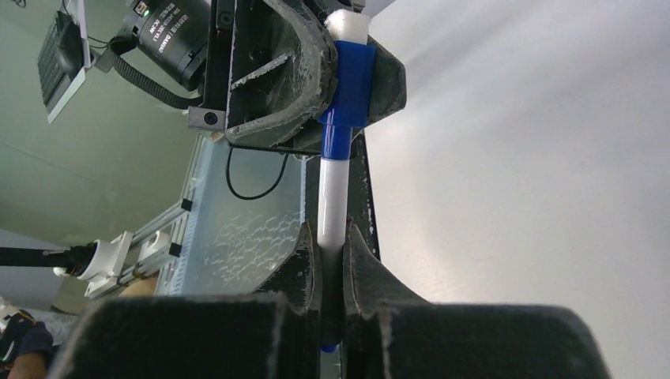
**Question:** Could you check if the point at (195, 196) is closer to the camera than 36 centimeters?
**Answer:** No

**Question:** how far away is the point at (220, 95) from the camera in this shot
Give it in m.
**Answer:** 0.172 meters

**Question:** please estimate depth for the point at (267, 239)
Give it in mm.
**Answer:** 573 millimeters

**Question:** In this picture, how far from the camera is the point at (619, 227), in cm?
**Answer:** 27.6 centimeters

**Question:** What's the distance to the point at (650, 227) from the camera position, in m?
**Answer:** 0.264 meters

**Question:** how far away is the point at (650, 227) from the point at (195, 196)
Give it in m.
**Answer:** 0.844 meters

